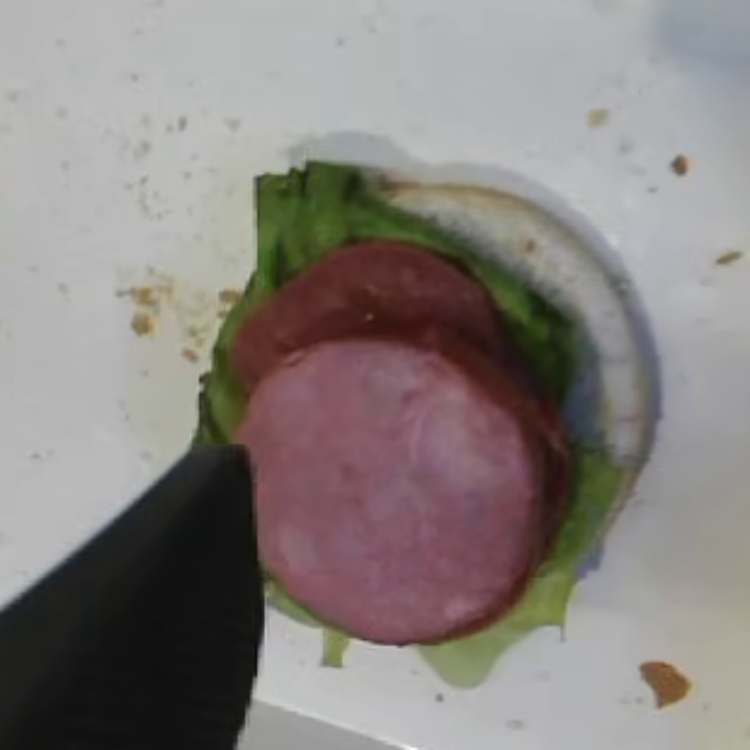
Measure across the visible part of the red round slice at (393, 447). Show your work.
Real span ≈ 6.0 cm
Opposite edges: (387, 338), (404, 644)
Span in the image = √((404 − 387)² + (644 − 338)²) = 306 px
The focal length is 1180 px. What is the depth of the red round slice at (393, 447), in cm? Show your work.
Depth = focal length × real span / span in the image = 1180 × 6.0 / 306 = 23.1 cm
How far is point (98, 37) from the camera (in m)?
0.262
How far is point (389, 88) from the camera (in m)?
0.250
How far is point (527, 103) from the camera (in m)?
0.244
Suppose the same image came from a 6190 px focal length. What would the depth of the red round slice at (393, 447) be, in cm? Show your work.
Depth = focal length × real span / span in the image = 6190 × 6.0 / 306 = 121.4 cm
